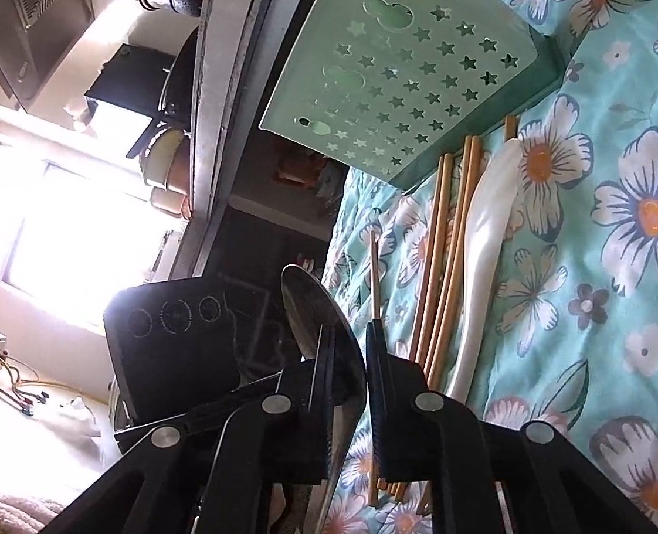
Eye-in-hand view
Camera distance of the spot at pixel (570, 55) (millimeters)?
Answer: Depth: 143 millimeters.
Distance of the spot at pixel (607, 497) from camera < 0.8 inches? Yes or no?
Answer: No.
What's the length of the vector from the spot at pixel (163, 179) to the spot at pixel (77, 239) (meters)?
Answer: I'd say 1.018 meters.
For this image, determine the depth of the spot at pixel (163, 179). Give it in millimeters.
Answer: Roughly 1115 millimeters from the viewpoint.
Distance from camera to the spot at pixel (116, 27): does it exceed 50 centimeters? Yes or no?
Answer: Yes.
